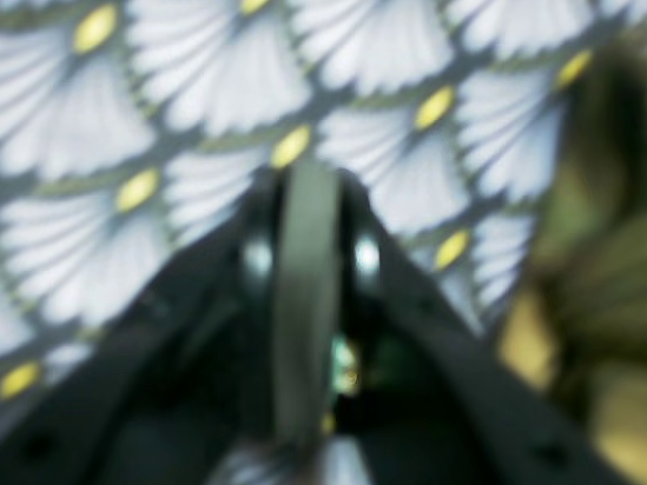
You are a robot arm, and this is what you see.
From the lens, the spot at pixel (376, 271) is about 91 millimeters away.
In this image, the depth of the spot at pixel (78, 54) is roughly 102 millimeters.
Measured in 3D, the distance from the spot at pixel (285, 37) to the spot at pixel (13, 460) is 79 millimeters.
The distance separating the spot at pixel (561, 100) and the spot at pixel (12, 247) is roughly 104 millimeters.
The distance from the camera to the spot at pixel (285, 37) is 110 millimeters.
The spot at pixel (561, 100) and the spot at pixel (13, 460) differ in depth, and the closer of them is the spot at pixel (13, 460).
